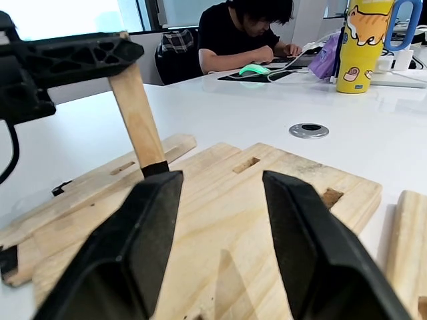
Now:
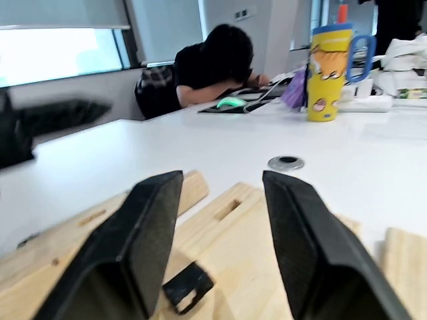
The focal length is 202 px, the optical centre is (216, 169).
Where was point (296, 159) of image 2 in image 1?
[320, 127]
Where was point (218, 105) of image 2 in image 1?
[240, 72]
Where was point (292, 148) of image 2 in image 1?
[316, 117]
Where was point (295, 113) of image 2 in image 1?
[323, 83]
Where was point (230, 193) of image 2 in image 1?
[249, 151]
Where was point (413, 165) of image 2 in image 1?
out of view
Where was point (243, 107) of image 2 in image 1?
[267, 75]
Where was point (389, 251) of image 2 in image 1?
[403, 211]
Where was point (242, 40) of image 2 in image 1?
[272, 1]
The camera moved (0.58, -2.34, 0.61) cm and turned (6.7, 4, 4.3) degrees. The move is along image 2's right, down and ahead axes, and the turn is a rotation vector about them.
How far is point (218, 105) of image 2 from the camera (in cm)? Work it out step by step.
Match in image 1: (240, 72)
Lens distortion: small
Without the rotation = (240, 72) rotated by (-6.7, -4, -4.3) degrees = (219, 99)
Shift in y = 99 - 105 = -6 px, too small to triangulate
Estimated depth: about 83.9 cm
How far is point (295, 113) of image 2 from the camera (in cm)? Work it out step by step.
Match in image 1: (323, 83)
Lens distortion: small
Without the rotation = (323, 83) rotated by (-6.7, -4, -4.3) degrees = (296, 105)
Shift in y = 105 - 113 = -8 px, too small to triangulate
Estimated depth: about 63.9 cm
